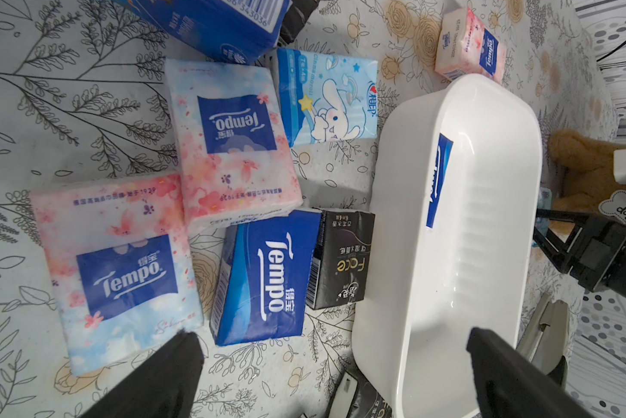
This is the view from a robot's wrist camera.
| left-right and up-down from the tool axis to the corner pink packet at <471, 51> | 0.12 meters to the right; 0.07 meters up |
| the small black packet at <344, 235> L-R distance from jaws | 0.01 meters to the right |
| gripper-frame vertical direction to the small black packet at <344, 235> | down |
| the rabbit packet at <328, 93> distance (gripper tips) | 0.13 meters |
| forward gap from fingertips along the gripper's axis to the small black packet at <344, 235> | 0.10 meters |
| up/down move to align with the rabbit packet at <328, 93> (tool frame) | 0.05 meters up |
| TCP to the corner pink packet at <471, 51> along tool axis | 0.21 meters |
